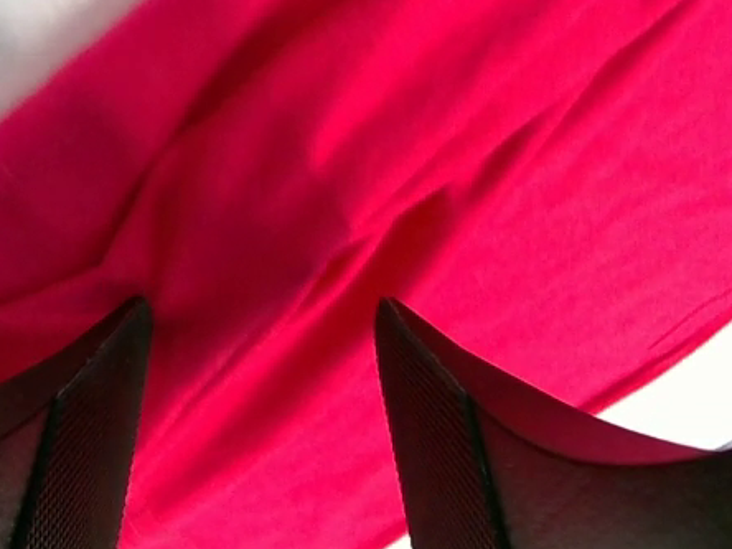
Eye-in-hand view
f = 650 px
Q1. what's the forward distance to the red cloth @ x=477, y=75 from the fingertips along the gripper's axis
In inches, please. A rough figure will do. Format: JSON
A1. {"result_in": 1}

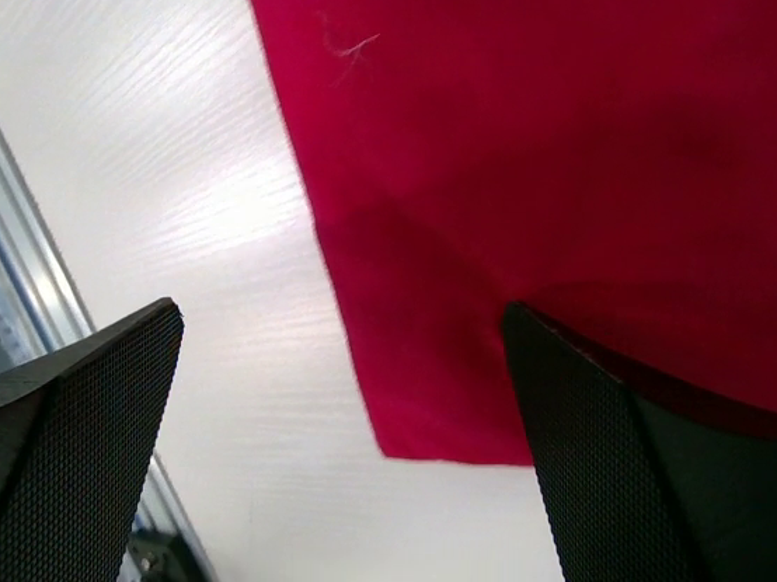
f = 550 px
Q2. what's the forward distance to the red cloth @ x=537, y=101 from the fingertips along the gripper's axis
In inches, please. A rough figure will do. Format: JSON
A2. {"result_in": 1}

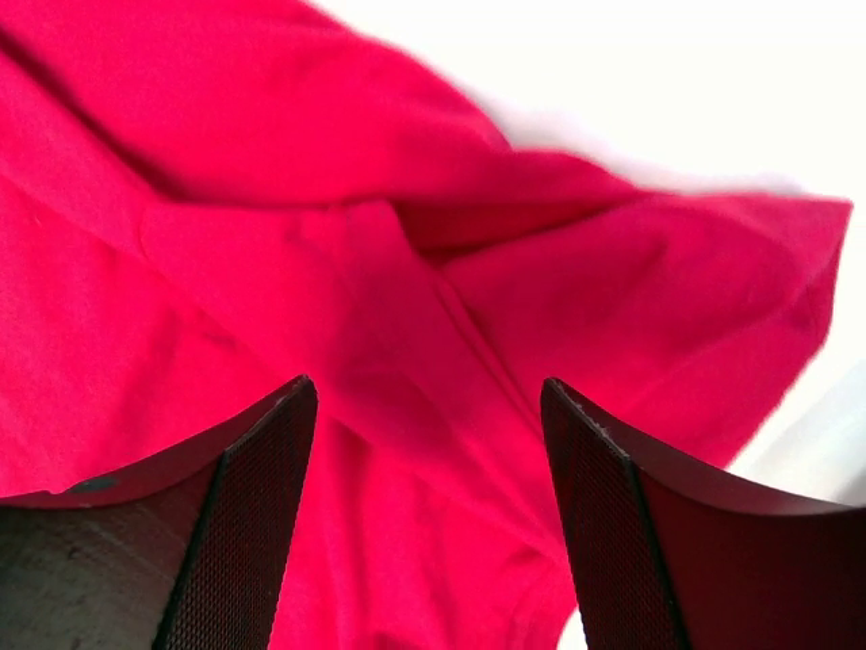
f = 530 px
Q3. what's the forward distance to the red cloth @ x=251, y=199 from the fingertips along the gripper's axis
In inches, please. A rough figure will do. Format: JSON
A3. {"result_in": 2}

